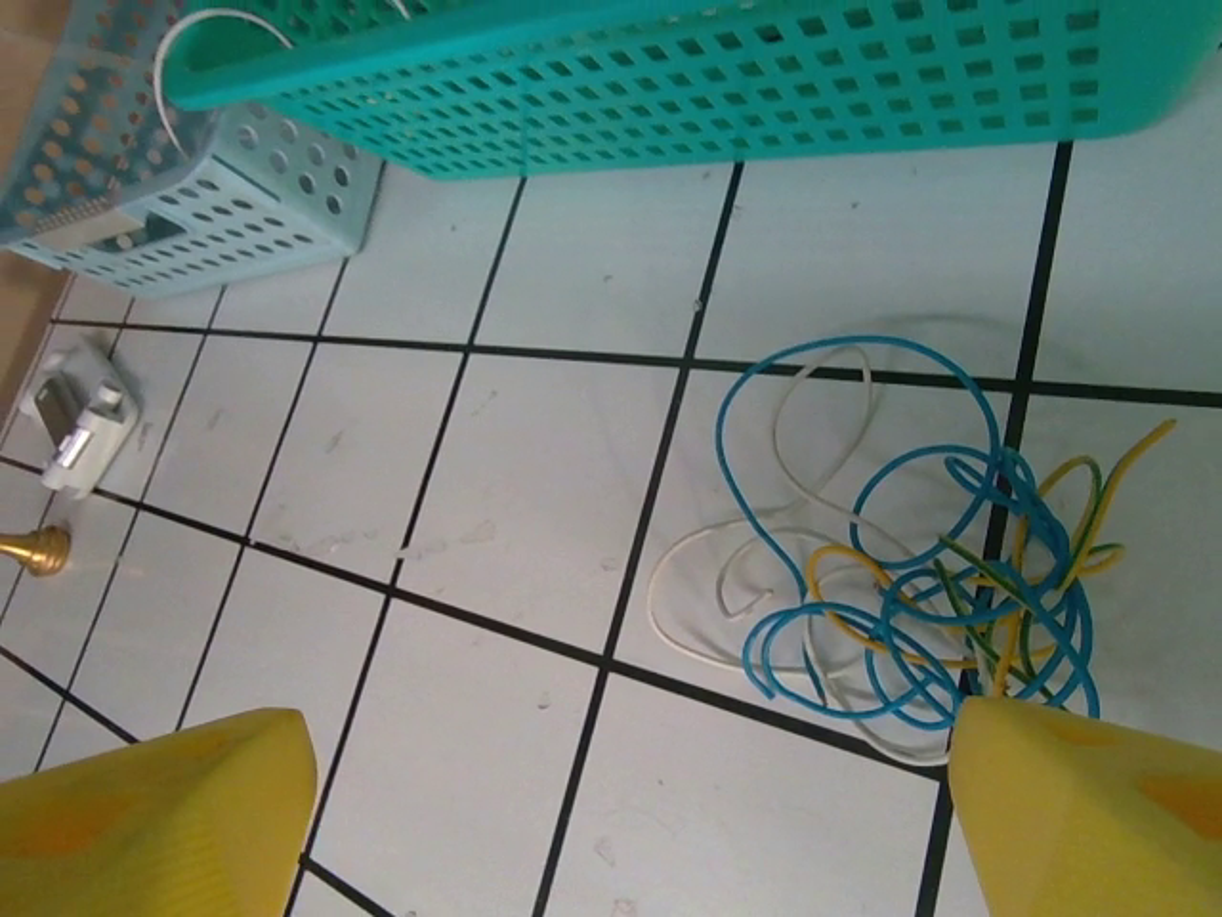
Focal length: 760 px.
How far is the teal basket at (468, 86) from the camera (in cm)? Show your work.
True span ≈ 30.6 cm
Edge pixels: (170, 88), (1182, 88)
Apparent span = 1182 - 170 = 1012 px
Distance = focal length · true span / apparent span = 760 · 30.6 / 1012 = 23.0 cm
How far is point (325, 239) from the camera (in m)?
0.345
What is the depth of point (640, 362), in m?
0.260
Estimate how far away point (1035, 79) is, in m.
0.176
